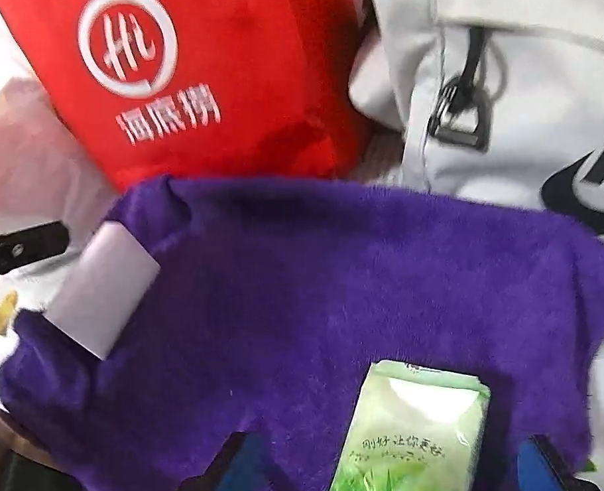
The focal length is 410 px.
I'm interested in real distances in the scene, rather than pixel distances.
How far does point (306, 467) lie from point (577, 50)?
0.227 metres

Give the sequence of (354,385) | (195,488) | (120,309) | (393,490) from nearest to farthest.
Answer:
(195,488), (393,490), (354,385), (120,309)

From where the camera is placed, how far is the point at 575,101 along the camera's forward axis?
145 millimetres

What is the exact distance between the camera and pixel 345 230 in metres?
0.249

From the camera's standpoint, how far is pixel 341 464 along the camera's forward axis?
5.58 inches

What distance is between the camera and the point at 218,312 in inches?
9.85

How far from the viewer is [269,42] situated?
0.219m

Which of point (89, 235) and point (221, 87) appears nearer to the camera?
point (221, 87)

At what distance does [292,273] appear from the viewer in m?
0.250

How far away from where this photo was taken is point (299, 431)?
7.08 inches

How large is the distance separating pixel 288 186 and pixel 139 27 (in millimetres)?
151

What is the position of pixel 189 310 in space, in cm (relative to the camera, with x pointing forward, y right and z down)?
(25.9, -7.4, 4.0)

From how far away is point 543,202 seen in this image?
0.600 feet

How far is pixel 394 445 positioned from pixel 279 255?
6.00 inches

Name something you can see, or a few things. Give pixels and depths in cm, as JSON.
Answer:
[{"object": "green tissue pack", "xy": [408, 461], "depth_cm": 13.3}]

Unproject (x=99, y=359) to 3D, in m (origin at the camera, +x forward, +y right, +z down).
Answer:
(0.257, -0.147, 0.071)

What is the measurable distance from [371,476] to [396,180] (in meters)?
0.214

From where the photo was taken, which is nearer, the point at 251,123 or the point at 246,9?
the point at 246,9
